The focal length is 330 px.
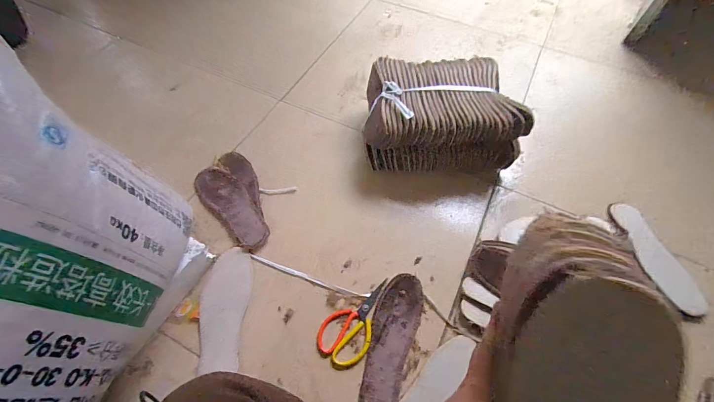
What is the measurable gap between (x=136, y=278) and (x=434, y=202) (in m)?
0.575

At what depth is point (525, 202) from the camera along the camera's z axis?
29.23 inches

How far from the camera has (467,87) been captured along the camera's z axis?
2.393 feet

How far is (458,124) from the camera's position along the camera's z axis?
669mm

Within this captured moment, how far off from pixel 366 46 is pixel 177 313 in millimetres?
902

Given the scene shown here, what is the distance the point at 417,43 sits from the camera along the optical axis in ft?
3.523

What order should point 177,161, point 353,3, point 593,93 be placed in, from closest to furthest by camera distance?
point 177,161, point 593,93, point 353,3

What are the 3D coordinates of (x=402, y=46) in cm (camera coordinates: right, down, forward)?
(14.6, -49.3, 106.2)

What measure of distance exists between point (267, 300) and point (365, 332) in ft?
0.629

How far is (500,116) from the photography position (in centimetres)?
68.3

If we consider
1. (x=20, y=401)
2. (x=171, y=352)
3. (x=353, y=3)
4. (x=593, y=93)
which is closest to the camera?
(x=20, y=401)

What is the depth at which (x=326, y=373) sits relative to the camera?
1.861ft

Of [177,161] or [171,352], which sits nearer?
[171,352]

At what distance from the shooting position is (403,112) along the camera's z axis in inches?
26.83

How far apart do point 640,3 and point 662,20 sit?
0.268m

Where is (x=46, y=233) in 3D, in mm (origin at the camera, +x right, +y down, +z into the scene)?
(-314, 33, 337)

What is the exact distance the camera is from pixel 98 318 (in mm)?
399

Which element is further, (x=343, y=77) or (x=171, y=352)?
(x=343, y=77)

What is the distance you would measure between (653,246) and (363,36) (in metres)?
0.940

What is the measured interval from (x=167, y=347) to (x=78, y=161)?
0.365 meters

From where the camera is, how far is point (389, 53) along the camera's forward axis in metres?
1.042

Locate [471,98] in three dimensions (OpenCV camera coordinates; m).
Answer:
(0.245, -0.220, 0.711)

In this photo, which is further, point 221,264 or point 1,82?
point 221,264
